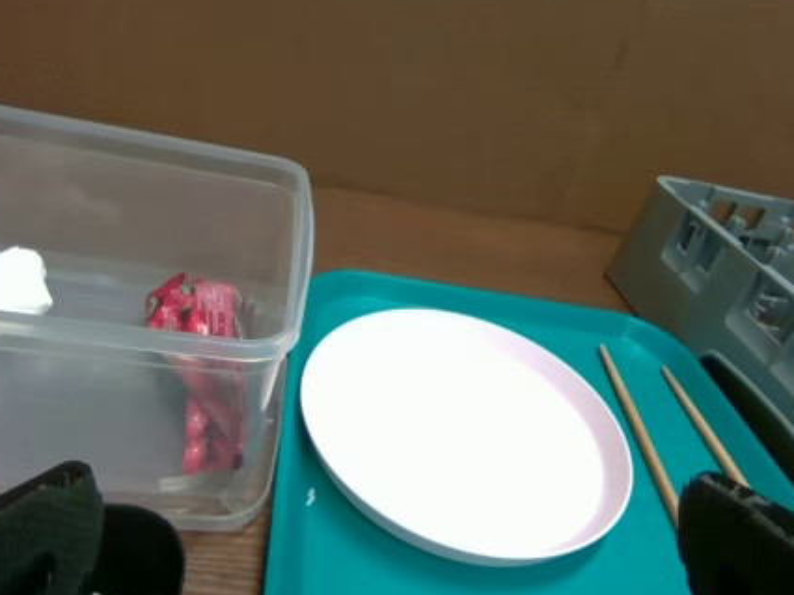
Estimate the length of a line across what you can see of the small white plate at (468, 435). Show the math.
Real size ≈ 18.0 cm
Edge pixels: (308, 361), (618, 516)
Size in pixels = sqrt((618 - 308)^2 + (516 - 361)^2) = 347 px
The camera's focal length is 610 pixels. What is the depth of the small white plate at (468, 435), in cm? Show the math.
Distance = focal length * real size / size in pixels = 610 * 18.0 / 347 = 31.6 cm
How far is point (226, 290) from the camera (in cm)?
35.0
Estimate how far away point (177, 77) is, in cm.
54.4
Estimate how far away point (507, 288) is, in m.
0.520
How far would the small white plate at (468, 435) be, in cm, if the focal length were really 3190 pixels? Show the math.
Distance = focal length * real size / size in pixels = 3190 * 18.0 / 347 = 165.5 cm
